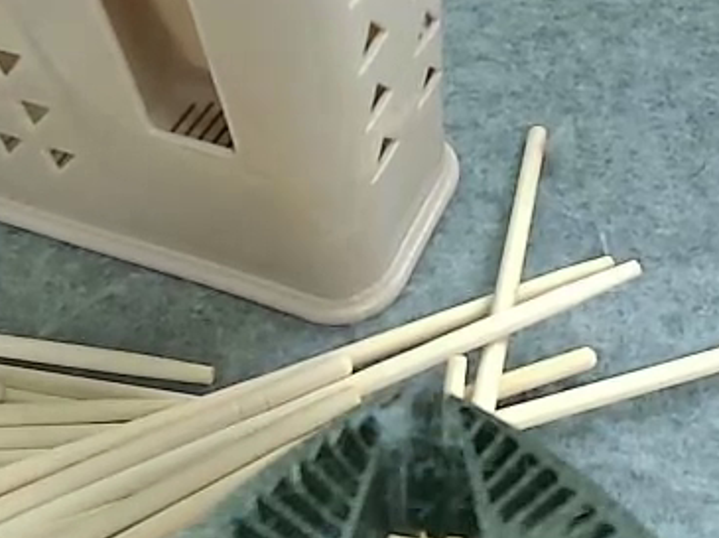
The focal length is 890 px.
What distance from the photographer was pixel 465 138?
26.9cm

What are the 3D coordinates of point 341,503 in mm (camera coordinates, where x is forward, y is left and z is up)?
(96, 2, -25)

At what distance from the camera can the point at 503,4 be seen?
307 mm

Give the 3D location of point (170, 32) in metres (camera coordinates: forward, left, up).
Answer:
(0.186, 0.038, 0.048)

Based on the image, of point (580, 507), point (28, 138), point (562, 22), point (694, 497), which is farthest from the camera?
point (562, 22)

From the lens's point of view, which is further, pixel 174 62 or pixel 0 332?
pixel 0 332

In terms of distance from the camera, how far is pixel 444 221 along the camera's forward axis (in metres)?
0.249

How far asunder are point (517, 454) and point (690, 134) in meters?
0.189

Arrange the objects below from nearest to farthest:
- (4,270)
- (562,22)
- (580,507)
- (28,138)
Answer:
(580,507) < (28,138) < (4,270) < (562,22)

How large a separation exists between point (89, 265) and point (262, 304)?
50mm

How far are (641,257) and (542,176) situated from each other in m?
0.040

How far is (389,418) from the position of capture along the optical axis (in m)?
0.109

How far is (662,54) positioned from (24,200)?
199 mm

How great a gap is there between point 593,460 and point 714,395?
0.035m

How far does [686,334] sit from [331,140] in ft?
0.340

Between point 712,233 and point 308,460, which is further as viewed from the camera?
point 712,233

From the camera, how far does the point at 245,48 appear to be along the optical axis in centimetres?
16.9

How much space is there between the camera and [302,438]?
20.1 cm

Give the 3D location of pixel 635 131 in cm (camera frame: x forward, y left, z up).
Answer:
(26.3, -8.4, 4.2)

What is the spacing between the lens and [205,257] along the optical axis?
23.9cm

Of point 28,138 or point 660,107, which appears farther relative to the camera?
point 660,107

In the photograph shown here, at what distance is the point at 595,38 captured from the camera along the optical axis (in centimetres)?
29.2

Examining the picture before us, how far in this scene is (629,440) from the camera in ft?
0.664
